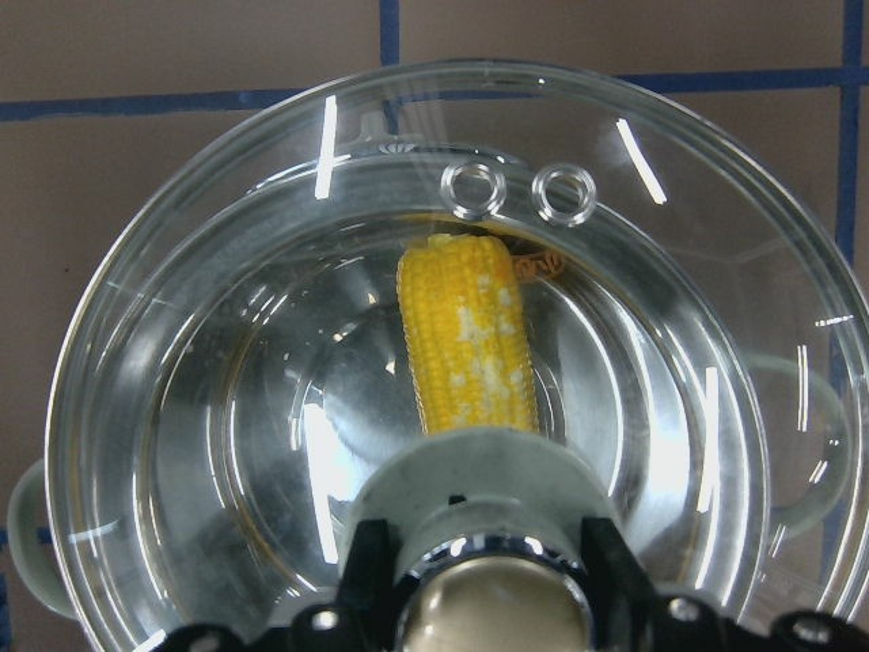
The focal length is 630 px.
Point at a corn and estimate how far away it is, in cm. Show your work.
Pixel: (459, 302)
Edge pixels: (407, 346), (522, 327)
Span in pixels = √((522 - 407)² + (346 - 327)²) = 117 px
Real span ≈ 4.9 cm
Depth = focal length · real span / span in pixels = 630 · 4.9 / 117 = 26.4 cm
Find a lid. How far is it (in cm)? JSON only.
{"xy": [234, 387], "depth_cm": 27.6}
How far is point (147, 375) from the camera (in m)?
0.213
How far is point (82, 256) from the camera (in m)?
0.344
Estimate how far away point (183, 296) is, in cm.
21.0
